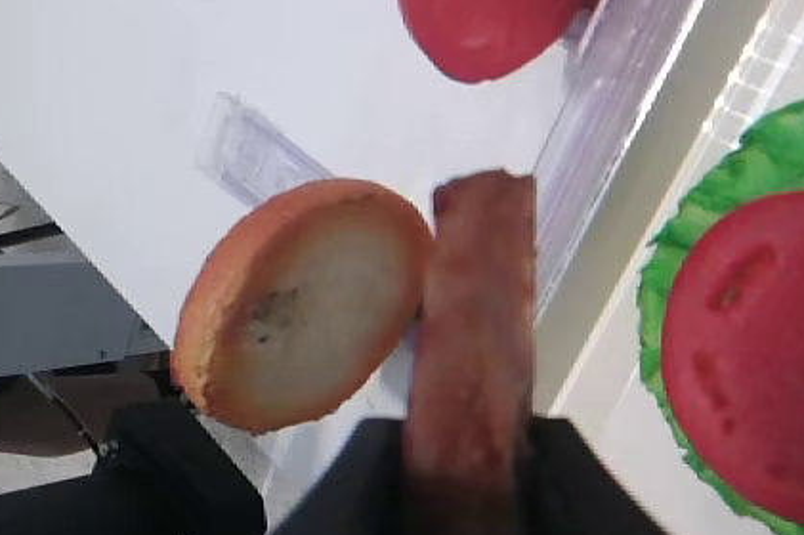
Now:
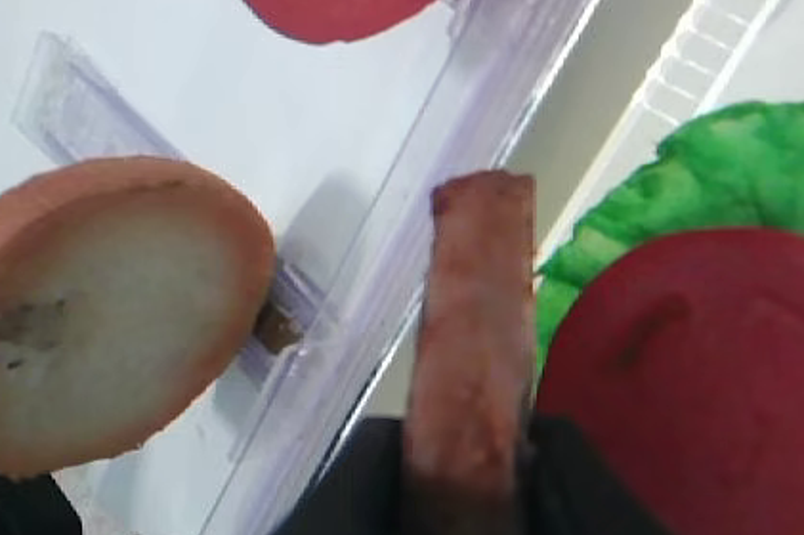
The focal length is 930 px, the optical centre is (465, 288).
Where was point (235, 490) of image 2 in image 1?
hidden
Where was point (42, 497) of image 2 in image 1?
[229, 475]
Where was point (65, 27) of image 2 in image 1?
[237, 87]
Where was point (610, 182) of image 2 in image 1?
[701, 169]
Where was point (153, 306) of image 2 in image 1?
[350, 294]
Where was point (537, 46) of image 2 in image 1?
[638, 72]
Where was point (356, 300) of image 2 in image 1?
hidden
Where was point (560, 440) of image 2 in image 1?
on the gripper
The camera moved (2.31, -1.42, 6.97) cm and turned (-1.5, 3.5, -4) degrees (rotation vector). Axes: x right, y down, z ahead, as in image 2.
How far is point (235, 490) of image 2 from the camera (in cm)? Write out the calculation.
In image 1: hidden, so can't triangulate
Estimated depth ≈ 29.8 cm
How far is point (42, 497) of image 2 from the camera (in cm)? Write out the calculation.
In image 1: (229, 475)
Lens distortion: small
Corrected for the turn = (229, 475) rotated by (1.5, -3.5, 4) degrees = (157, 434)
Shift in x = 157 − 42 = 115 px
Pixels from centre = 157 − 465 = -308 px
Depth = (focal length × move right − pixels from centre × move ahead) / shift = (930 × 2.31 − (-308) × 6.97) / 115 = (2148.3 − (-2146.76)) / 115 = 4295.06 / 115 = 37.3 cm
